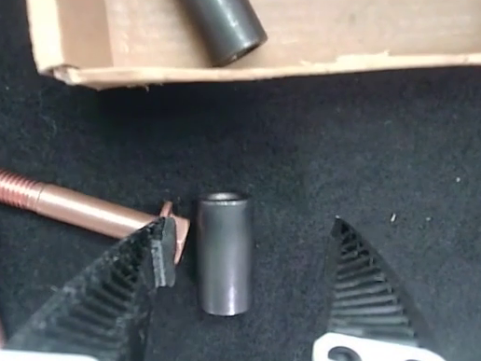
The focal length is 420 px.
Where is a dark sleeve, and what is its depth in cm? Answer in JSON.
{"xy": [224, 264], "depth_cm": 12.8}
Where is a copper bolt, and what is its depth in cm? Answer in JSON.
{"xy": [61, 207], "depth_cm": 12.7}
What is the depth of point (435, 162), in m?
0.133
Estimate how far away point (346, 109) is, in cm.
12.9
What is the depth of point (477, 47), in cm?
12.5
